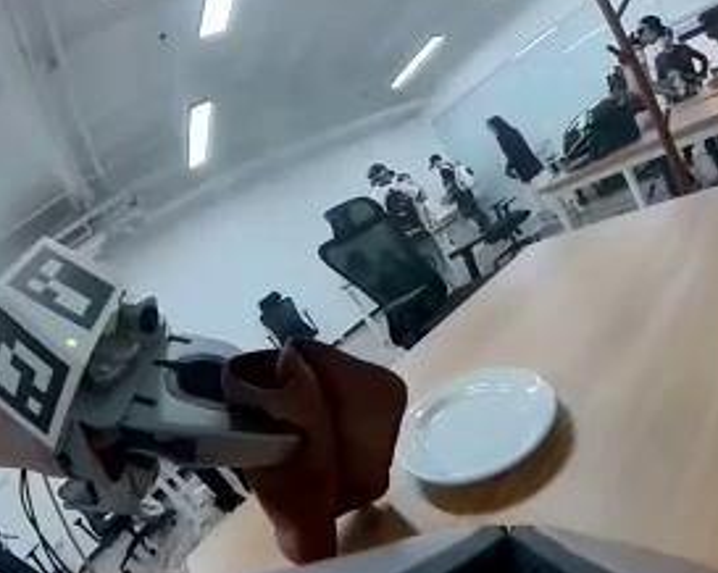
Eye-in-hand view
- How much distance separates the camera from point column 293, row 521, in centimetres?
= 23.6
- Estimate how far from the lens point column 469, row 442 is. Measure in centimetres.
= 27.3
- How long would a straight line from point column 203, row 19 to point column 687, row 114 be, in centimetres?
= 292.3
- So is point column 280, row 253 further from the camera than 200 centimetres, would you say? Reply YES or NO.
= YES
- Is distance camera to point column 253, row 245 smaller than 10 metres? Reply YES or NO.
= YES
